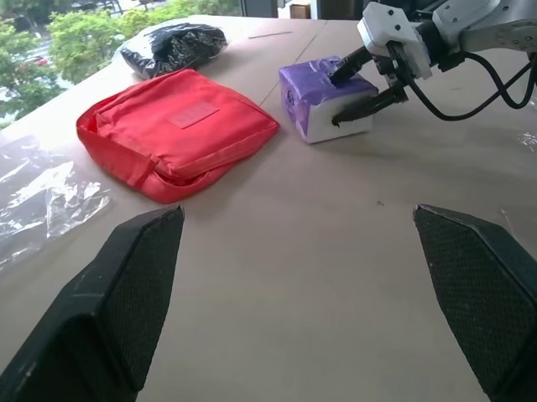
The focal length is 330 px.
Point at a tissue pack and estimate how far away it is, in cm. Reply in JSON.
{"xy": [328, 97], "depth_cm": 37.8}
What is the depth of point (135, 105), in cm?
46.9
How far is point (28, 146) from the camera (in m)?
0.482
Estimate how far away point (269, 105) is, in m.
0.496
